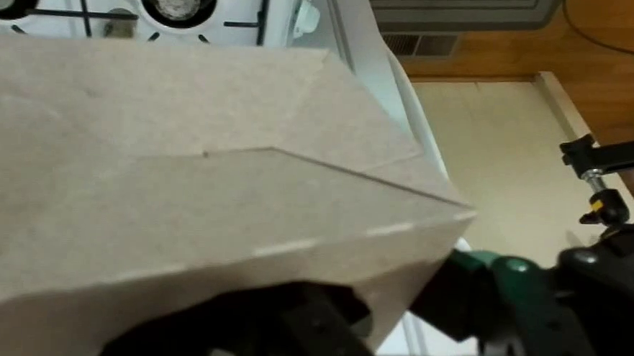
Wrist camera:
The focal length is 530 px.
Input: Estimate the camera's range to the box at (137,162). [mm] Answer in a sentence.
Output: In camera coordinates, the box at (137,162) has a depth of 114 mm.
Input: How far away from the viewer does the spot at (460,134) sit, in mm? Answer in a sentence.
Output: The camera is separated from the spot at (460,134) by 1914 mm.
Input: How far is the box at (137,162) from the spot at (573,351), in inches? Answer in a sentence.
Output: distance from the box at (137,162) to the spot at (573,351) is roughly 4 in
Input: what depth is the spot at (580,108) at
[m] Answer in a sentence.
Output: The distance between the lens and the spot at (580,108) is 2.37 m.
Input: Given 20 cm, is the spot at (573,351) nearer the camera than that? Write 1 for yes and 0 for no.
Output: 1
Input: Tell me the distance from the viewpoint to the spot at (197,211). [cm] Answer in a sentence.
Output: The camera sees the spot at (197,211) at a depth of 11 cm.
